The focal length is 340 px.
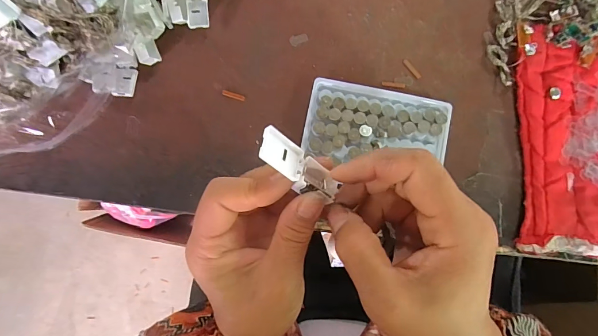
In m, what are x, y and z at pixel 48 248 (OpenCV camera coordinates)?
(-0.746, 0.239, 1.024)

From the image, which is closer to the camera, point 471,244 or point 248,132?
point 471,244

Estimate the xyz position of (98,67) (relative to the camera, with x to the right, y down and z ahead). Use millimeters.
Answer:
(-188, -94, 321)

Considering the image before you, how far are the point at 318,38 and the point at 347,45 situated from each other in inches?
1.11

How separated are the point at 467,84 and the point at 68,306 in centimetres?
118.3

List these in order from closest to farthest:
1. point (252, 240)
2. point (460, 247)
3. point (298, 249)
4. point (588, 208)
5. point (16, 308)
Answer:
point (460, 247) → point (298, 249) → point (252, 240) → point (588, 208) → point (16, 308)

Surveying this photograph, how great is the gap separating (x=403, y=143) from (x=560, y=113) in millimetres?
146

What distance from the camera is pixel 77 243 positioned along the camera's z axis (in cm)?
97.4

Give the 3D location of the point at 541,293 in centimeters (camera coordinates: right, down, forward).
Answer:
(54.6, 28.1, 77.3)

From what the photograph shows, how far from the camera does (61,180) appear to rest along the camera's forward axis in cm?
32.4

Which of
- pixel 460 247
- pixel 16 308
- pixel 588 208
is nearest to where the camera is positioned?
pixel 460 247

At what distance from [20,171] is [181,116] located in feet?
0.532

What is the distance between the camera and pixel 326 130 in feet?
1.035

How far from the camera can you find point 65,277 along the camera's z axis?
1.001 m

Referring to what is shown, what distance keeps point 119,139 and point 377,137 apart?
242 millimetres

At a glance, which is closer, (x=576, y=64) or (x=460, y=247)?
(x=460, y=247)

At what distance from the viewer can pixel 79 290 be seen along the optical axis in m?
1.000

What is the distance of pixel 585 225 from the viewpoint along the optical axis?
0.308 m

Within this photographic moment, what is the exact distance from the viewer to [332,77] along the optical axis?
330mm

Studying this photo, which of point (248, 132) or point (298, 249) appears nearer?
point (298, 249)

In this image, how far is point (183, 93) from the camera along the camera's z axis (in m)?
0.327

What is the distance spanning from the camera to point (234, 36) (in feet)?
1.102

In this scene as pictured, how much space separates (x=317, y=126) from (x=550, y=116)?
0.215 meters
